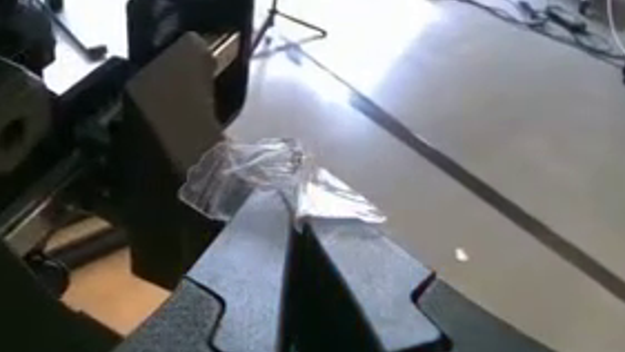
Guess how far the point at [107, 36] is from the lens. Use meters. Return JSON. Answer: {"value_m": 2.66}
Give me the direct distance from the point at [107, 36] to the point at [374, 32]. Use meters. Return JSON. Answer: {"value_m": 1.14}
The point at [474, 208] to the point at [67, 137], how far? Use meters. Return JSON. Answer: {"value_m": 2.21}
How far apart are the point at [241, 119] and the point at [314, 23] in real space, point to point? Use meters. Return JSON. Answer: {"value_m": 0.83}
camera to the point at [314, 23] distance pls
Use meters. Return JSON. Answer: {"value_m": 3.08}
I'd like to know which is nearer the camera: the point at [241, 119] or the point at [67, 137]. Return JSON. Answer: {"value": "point at [67, 137]"}
